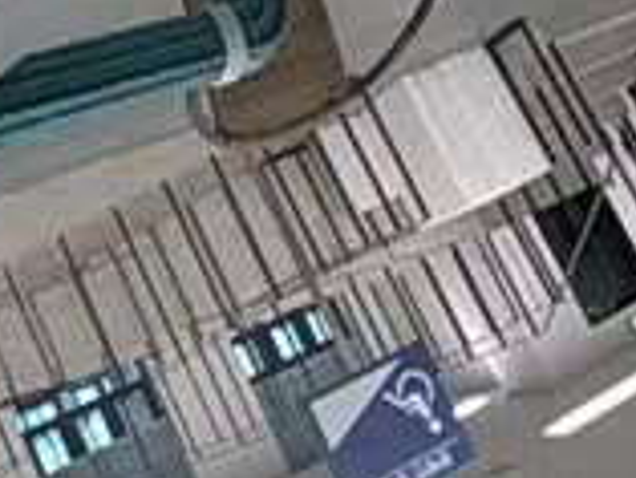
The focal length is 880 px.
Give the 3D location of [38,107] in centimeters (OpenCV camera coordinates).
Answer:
(-5.4, -2.6, 16.4)

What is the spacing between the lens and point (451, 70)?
17.205 feet

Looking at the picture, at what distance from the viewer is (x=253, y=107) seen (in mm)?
1695

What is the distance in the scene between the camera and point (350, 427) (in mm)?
3758

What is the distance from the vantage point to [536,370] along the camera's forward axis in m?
7.40

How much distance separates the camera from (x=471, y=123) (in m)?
5.17

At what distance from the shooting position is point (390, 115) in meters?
5.16

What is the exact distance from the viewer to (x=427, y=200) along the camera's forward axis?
507.9cm

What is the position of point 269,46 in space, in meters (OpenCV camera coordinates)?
(-0.011, -0.042, 0.192)

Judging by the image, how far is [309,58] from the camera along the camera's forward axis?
1.78 m

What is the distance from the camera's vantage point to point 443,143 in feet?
16.41
